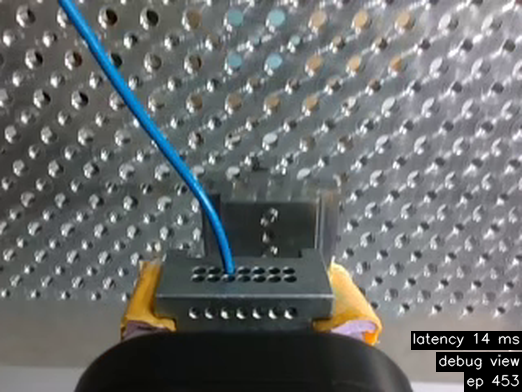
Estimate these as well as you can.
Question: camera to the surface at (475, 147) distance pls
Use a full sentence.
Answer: In camera coordinates, the surface at (475, 147) has a depth of 27.0 centimetres.

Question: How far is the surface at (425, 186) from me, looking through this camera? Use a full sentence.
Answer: Looking through the camera, the surface at (425, 186) is about 28.1 centimetres away.

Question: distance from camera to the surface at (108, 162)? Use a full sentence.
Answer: From the look of it, the surface at (108, 162) is 27.5 centimetres from the camera.

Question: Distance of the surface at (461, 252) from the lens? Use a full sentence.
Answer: The picture puts the surface at (461, 252) at a depth of 30.3 centimetres.

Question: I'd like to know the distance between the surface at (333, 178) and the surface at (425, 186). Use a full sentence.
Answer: Taking depth into account, the surface at (333, 178) and the surface at (425, 186) are 5.1 centimetres apart.

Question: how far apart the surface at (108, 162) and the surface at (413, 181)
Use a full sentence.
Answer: The distance from the surface at (108, 162) to the surface at (413, 181) is 17.3 centimetres.

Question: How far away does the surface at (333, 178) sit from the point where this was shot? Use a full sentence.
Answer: The z-distance from the camera to the surface at (333, 178) is 27.9 centimetres.

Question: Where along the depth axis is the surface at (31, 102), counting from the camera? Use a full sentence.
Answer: The depth of the surface at (31, 102) is 25.9 centimetres.

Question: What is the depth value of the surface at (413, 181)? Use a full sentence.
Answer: Along the camera's viewing axis, the surface at (413, 181) is 28.3 centimetres out.

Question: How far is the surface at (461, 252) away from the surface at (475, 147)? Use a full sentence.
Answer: The surface at (461, 252) and the surface at (475, 147) sit about 6.8 centimetres from each other.

